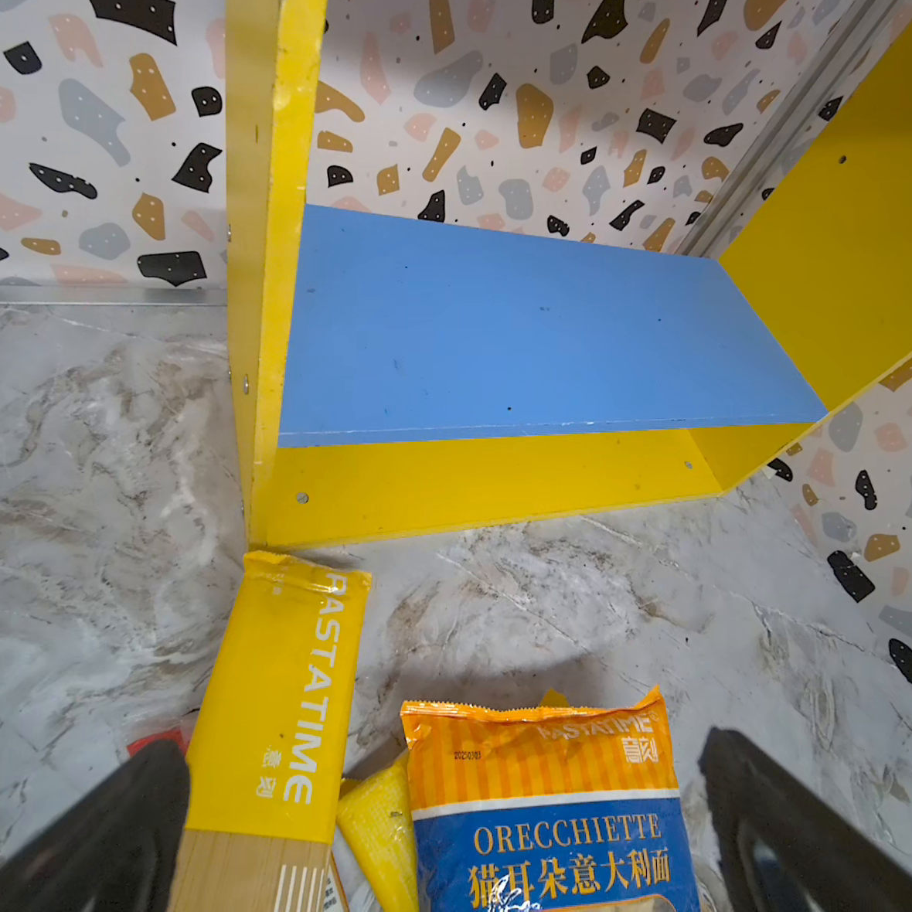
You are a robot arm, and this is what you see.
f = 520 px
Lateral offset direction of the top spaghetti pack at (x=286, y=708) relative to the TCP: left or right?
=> left
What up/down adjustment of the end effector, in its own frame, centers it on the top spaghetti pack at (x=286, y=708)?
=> down by 16.3 cm
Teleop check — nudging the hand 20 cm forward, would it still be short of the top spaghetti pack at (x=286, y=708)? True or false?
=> false
